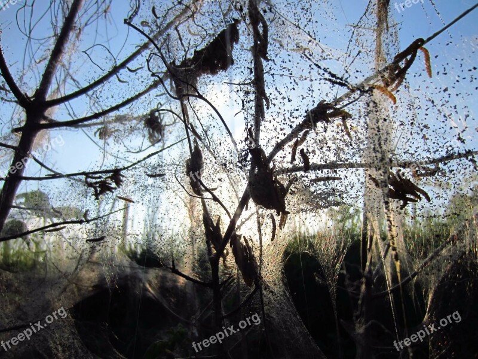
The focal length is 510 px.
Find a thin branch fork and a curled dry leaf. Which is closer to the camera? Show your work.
Thin branch fork: at (100, 172), depth ≈ 40.0 cm
Curled dry leaf: at (265, 183), depth ≈ 30.8 cm
Comparison: 30.8 < 40.0
Answer: curled dry leaf
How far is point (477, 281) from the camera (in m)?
0.375
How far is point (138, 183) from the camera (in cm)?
48.9
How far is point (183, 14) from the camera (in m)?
0.454
